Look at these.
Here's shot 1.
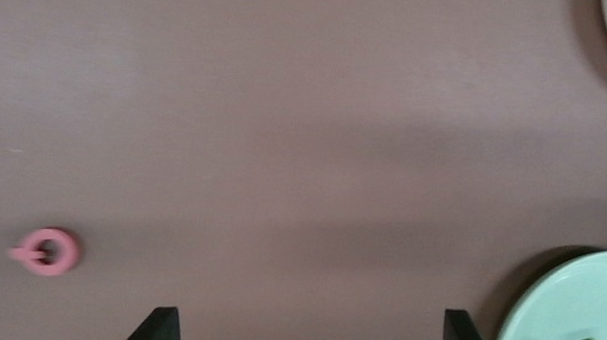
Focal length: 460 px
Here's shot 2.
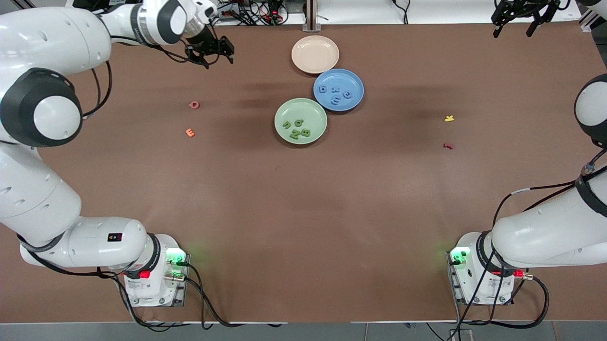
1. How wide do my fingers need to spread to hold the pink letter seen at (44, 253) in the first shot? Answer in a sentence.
I'd put it at 1.4 inches.
